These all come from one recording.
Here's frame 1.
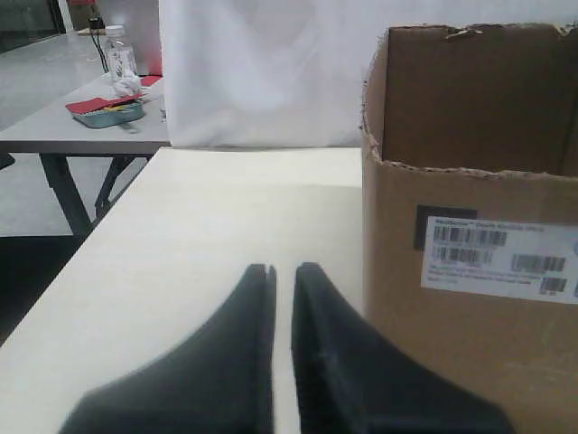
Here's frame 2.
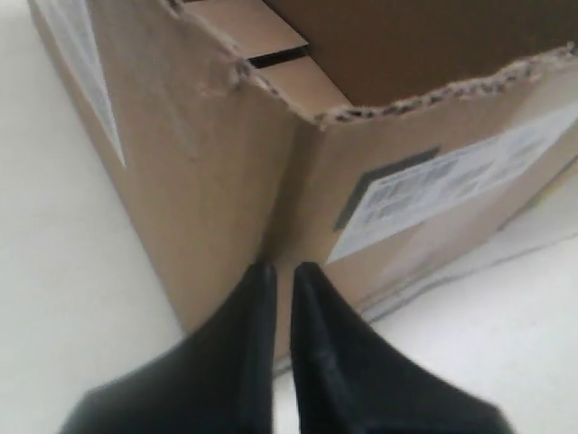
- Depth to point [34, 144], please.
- Approximately 30.9 cm.
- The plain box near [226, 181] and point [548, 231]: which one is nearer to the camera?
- The plain box near [226, 181].
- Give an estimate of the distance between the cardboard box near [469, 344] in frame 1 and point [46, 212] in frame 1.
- Approximately 195.7 cm.
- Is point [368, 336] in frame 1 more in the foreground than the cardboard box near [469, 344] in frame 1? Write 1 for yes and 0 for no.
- 1
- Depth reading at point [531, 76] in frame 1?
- Approximately 33.5 cm.
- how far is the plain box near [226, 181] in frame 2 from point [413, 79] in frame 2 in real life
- Approximately 22.2 cm.
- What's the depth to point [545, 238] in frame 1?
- Approximately 19.6 cm.
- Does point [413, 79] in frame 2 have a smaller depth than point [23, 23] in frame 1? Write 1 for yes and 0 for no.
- 1
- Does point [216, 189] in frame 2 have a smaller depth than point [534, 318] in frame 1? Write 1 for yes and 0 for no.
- 1
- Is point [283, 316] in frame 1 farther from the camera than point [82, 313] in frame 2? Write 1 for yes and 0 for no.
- 0
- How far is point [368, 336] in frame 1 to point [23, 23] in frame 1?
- Approximately 597.1 cm.
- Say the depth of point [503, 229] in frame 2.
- Approximately 33.4 cm.
